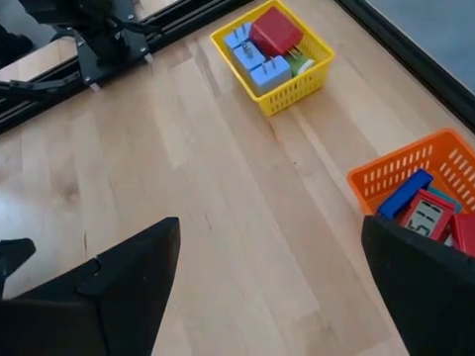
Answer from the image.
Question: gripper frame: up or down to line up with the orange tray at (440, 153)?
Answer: down

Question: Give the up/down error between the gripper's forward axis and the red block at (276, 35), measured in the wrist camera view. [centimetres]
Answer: up: 8.1 cm

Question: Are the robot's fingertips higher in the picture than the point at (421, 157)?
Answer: no

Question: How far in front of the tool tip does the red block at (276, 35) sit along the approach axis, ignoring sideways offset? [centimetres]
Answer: 35.1 cm

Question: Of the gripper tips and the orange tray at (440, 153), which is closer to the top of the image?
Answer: the orange tray at (440, 153)

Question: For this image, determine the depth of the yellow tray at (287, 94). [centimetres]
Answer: 40.8 cm

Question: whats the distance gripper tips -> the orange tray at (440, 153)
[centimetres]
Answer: 28.7 cm

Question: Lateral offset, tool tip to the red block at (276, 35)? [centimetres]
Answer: right: 2.9 cm

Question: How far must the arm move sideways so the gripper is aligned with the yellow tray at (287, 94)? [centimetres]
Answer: right: 4.2 cm

